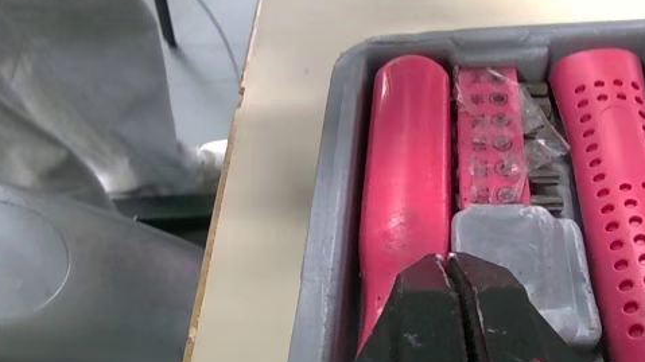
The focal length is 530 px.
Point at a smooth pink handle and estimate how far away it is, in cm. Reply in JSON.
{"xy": [403, 201], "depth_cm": 12.0}
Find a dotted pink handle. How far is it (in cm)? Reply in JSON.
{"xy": [628, 256], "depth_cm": 10.6}
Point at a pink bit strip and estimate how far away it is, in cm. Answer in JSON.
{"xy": [496, 162], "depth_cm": 12.3}
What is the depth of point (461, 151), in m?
0.127
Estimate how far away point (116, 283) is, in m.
0.253
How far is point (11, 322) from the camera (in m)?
0.226
